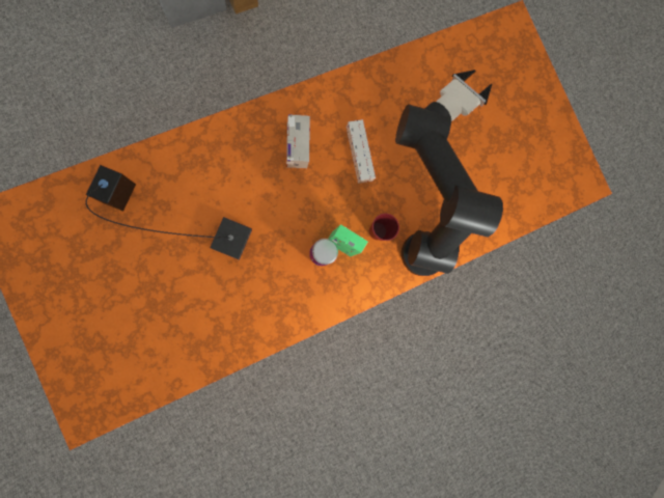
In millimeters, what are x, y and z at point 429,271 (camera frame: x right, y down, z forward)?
(303, 70, 1343)

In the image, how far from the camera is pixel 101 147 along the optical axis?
2135 millimetres

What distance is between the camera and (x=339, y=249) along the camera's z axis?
132.9cm

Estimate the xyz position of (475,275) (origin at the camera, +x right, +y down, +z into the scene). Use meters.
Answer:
(0.785, 0.145, 2.349)

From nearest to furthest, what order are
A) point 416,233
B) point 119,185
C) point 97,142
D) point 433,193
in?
point 119,185
point 416,233
point 433,193
point 97,142

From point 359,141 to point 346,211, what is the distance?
219 mm

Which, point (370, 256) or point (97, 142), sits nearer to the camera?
point (370, 256)

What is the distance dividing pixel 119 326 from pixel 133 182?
41.8cm

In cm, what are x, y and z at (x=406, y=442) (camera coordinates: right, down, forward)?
(38.3, 99.9, 222.0)

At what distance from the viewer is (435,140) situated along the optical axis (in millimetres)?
1111

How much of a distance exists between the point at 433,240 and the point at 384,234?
20.4 cm

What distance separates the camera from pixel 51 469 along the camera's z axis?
1986 millimetres

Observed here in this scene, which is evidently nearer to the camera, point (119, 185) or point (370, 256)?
point (119, 185)

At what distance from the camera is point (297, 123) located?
1.279 m

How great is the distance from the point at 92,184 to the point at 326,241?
0.642 meters

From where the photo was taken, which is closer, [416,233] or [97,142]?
[416,233]

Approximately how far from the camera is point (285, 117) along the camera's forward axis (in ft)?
4.451

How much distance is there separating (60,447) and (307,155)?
1.839 metres

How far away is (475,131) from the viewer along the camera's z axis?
144.2 cm

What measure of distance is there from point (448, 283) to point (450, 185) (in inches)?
52.63

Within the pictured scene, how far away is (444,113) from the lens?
3.741ft

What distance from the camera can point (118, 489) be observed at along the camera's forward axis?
6.620 ft

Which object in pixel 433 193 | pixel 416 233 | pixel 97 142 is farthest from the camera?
pixel 97 142
